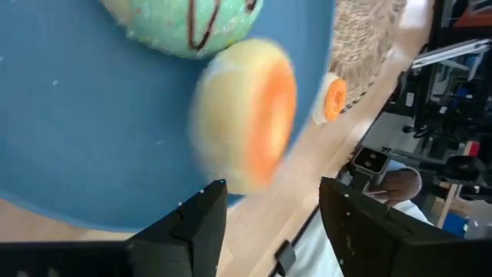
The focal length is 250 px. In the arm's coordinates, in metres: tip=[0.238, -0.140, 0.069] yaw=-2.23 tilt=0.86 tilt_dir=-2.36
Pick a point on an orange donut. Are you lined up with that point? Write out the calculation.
Orange donut: at (247, 114)
Where the gripper would land if lowered straight down: (227, 164)
Gap right in the picture ~ 0.008 m
Gap up in the picture ~ 0.026 m
Picture right, in the arm's axes = (cos(yaw), sin(yaw)) = (cos(-2.23), sin(-2.23)) = (-0.612, -0.790)
Picture up, in the arm's axes = (-sin(yaw), cos(yaw)) = (0.790, -0.612)
Move = gap right * picture right + gap up * picture up = 0.008 * (-0.612, -0.790) + 0.026 * (0.790, -0.612) = (0.016, -0.022) m
Goal = tip + move = (0.238, -0.140) + (0.016, -0.022) = (0.254, -0.162) m
Distance to move = sqrt(0.016**2 + (-0.022)**2) = 0.027 m
Lined up (within 0.02 m)? 0.027 >= 0.02, so no
